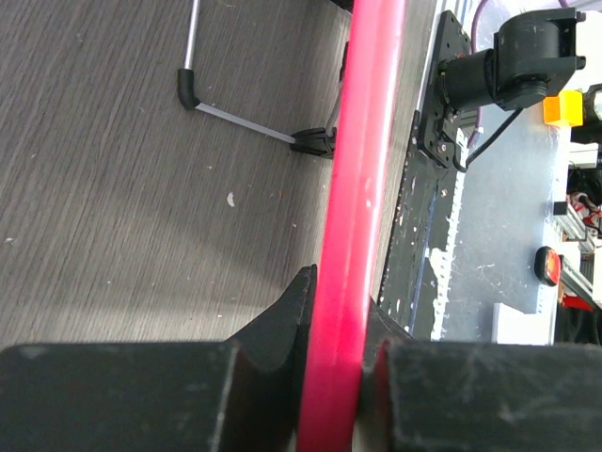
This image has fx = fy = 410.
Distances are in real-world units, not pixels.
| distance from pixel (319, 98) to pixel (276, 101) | 2.0 in |
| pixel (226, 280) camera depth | 11.6 in |
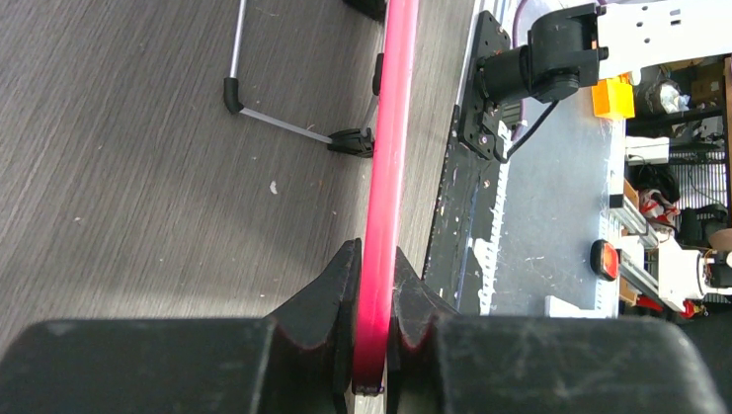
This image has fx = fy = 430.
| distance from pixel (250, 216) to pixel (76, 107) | 5.0 in |
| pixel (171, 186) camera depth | 11.1 in |
